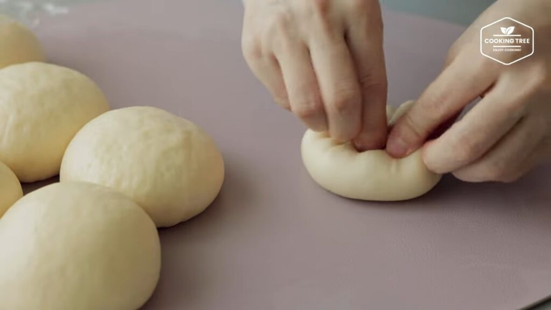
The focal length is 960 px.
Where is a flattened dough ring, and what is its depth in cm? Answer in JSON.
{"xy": [366, 168], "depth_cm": 50.5}
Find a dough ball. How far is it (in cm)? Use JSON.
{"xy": [148, 161], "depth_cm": 49.3}
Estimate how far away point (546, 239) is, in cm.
49.1
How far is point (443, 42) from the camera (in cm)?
64.4
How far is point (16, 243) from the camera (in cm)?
43.7
